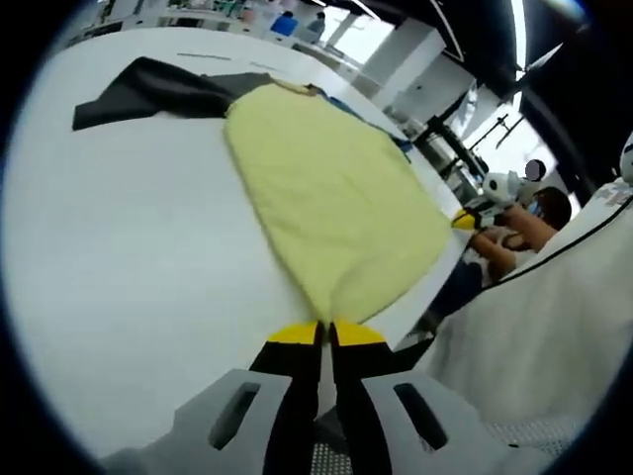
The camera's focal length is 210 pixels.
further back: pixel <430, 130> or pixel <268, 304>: Pixel <430, 130>
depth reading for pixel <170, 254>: 10.2 cm
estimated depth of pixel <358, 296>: 15.8 cm
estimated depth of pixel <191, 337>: 8.6 cm
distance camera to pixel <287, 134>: 22.5 cm
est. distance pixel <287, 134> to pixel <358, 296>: 19.3 cm
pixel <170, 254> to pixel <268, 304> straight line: 6.9 cm
